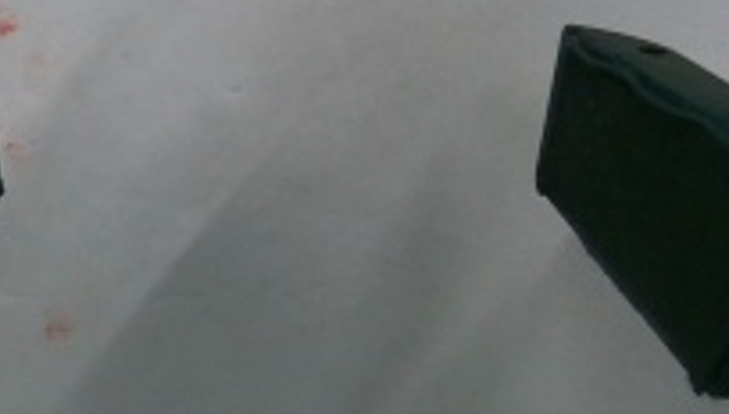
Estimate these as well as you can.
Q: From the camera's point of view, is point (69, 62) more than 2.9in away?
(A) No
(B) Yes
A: (B) Yes
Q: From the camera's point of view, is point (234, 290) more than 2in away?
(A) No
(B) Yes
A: (B) Yes
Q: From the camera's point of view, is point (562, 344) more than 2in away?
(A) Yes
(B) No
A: (A) Yes
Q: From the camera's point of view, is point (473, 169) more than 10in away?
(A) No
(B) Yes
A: (A) No
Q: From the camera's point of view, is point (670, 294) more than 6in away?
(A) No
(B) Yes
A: (A) No
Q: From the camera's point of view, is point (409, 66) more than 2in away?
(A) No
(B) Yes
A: (B) Yes
